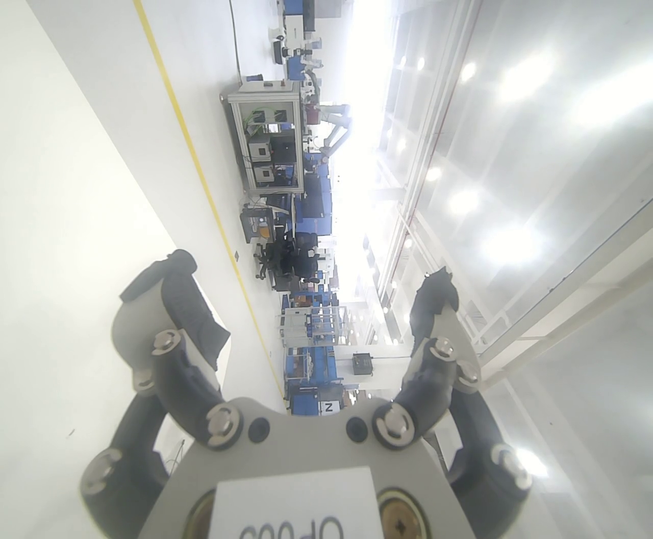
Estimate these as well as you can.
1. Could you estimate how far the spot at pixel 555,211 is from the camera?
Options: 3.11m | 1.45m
3.11m
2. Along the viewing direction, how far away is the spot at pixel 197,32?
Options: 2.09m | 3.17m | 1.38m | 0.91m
2.09m
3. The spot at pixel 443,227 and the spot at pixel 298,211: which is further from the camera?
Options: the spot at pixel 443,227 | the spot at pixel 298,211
the spot at pixel 443,227
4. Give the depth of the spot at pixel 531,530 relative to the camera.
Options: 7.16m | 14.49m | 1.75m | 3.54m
3.54m
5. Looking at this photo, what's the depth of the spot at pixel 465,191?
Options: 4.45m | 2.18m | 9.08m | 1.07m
4.45m
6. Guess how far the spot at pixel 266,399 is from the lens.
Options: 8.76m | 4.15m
4.15m
